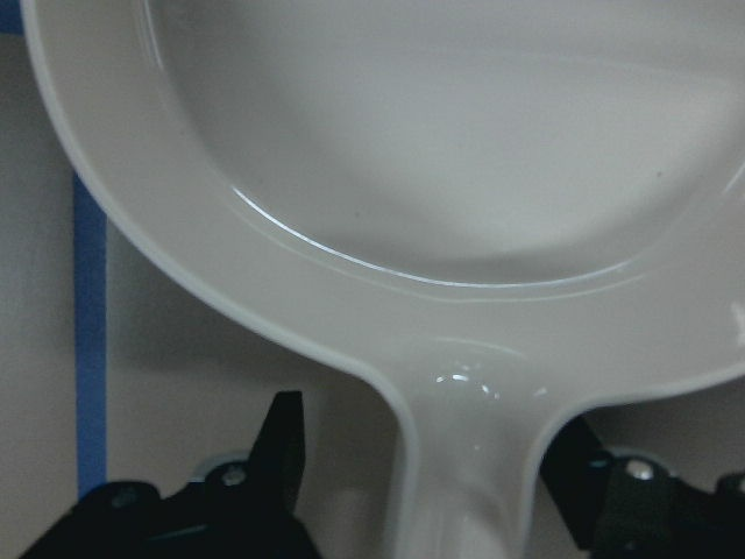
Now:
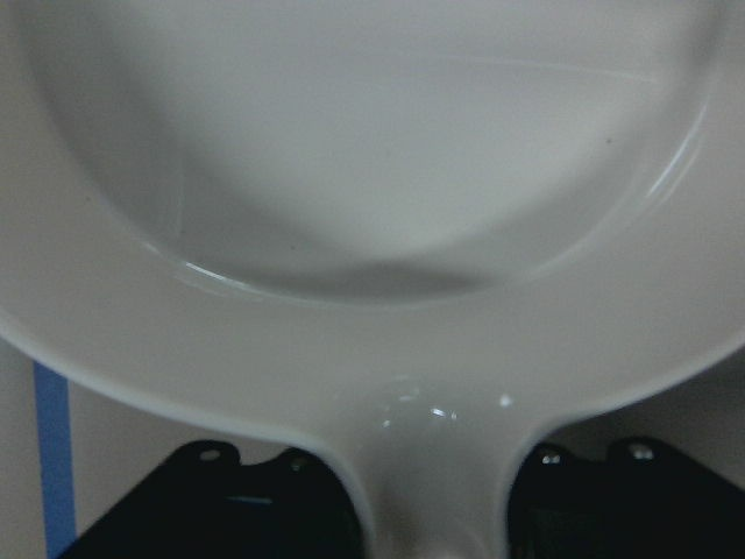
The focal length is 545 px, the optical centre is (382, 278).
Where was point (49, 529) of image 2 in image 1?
[81, 455]
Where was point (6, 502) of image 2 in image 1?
[42, 428]
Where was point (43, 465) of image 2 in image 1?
[79, 393]
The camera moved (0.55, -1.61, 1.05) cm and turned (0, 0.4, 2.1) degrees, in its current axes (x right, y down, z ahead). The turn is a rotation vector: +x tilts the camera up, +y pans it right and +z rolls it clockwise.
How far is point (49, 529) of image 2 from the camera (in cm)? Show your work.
Match in image 1: (81, 455)
Lens distortion: small
Corrected for the turn = (81, 455) rotated by (0, -0.4, -2.1) degrees = (83, 467)
Shift in y = 467 − 529 = -62 px
Pixels from centre = 467 − 278 = 189 px
Depth = (focal length × move down − pixels from centre × move ahead) / shift = (545 × (-1.61) − 189 × 1.05) / (-62) = (-877.45 − 198.45) / (-62) = -1075.9 / (-62) = 17.4 cm
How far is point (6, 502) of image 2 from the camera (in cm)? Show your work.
Match in image 1: (42, 428)
Lens distortion: small
Corrected for the turn = (42, 428) rotated by (0, -0.4, -2.1) degrees = (42, 441)
Shift in y = 441 − 502 = -61 px
Pixels from centre = 441 − 278 = 163 px
Depth = (focal length × move down − pixels from centre × move ahead) / shift = (545 × (-1.61) − 163 × 1.05) / (-61) = (-877.45 − 171.15) / (-61) = -1048.6 / (-61) = 17.2 cm
